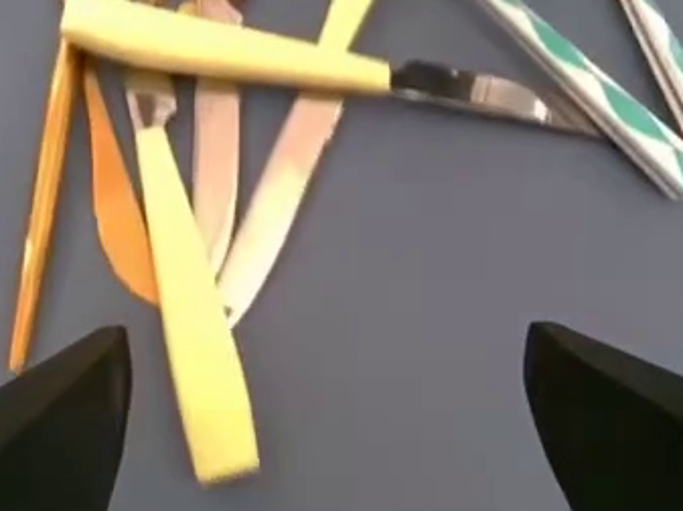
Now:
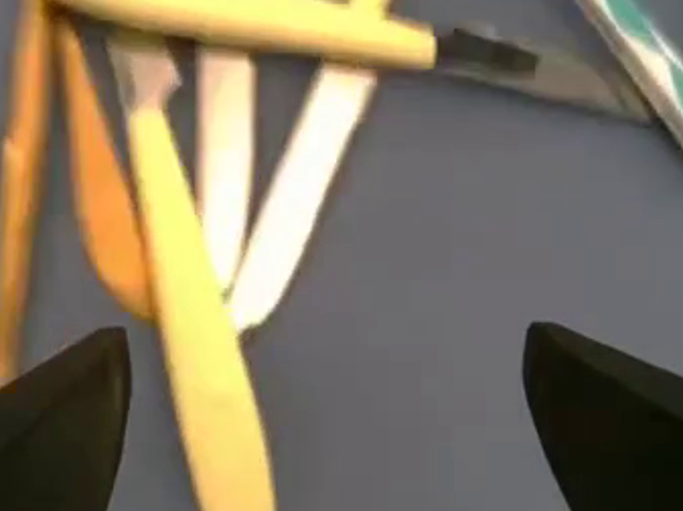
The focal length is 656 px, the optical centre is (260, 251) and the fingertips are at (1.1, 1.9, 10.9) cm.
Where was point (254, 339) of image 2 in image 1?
[242, 322]
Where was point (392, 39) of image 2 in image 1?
[353, 70]
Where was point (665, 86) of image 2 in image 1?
[599, 100]
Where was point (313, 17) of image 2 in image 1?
[287, 55]
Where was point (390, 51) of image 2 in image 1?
[351, 79]
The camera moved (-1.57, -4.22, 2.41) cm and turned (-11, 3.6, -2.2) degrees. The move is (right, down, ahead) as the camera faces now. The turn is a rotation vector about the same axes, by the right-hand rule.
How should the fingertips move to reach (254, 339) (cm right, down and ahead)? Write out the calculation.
In image 1: (242, 322)
Lens distortion: small
With the camera's turn undone = (242, 322) rotated by (11, -3.6, 2.2) degrees = (200, 194)
Parallax in y = 194 − 339 = -145 px
Pixels from centre = 194 − 251 = -57 px
Depth = (focal length × move down − pixels from centre × move ahead) ÷ parallax = (656 × (-4.22) − (-57) × 2.41) ÷ (-145) = (-2768.32 − (-137.37)) ÷ (-145) = -2630.95 ÷ (-145) = 18.1 cm
Right of the camera = (x − centre x) × depth ÷ focal length = (254 − 260) × 18.1 ÷ 656 = -0.2 cm
Down from the camera = (y − centre y) × depth ÷ focal length = (339 − 251) × 18.1 ÷ 656 = 2.4 cm
Offset = (right, down, depth) − fingertips = (-0.2, 2.4, 18.1) − (1.1, 1.9, 10.9) = (-1.3, 0.5, 7.2) cm
Between the fingers? no
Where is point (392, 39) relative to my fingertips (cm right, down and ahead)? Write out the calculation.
In image 1: (353, 70)
Lens distortion: small
With the camera's turn undone = (353, 70) rotated by (11, -3.6, 2.2) degrees = (326, -70)
Parallax in y = -70 − 39 = -109 px
Pixels from centre = -70 − 251 = -321 px
Depth = (focal length × move down − pixels from centre × move ahead) ÷ parallax = (656 × (-4.22) − (-321) × 2.41) ÷ (-109) = (-2768.32 − (-773.61)) ÷ (-109) = -1994.71 ÷ (-109) = 18.3 cm
Right of the camera = (x − centre x) × depth ÷ focal length = (392 − 260) × 18.3 ÷ 656 = 3.7 cm
Down from the camera = (y − centre y) × depth ÷ focal length = (39 − 251) × 18.3 ÷ 656 = -5.9 cm
Offset = (right, down, depth) − fingertips = (3.7, -5.9, 18.3) − (1.1, 1.9, 10.9) = (2.6, -7.8, 7.4) cm
Between the fingers? no
